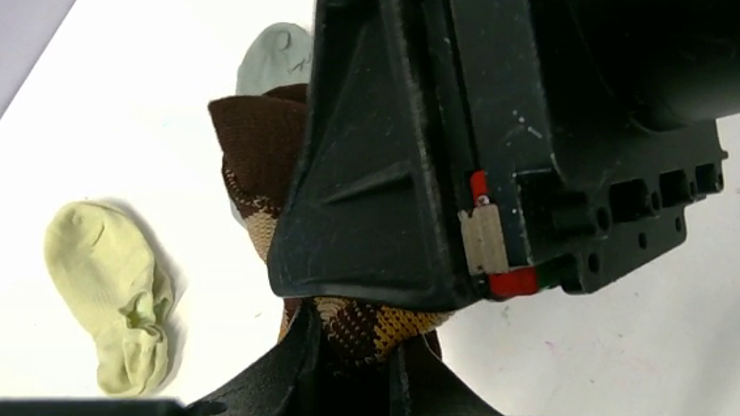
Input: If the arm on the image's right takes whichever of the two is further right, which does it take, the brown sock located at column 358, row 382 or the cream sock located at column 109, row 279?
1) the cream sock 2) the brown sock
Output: 2)
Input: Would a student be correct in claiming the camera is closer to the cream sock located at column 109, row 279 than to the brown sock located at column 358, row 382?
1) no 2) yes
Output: 1)
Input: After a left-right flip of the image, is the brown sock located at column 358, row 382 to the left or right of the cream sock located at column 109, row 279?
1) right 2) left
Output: 2)
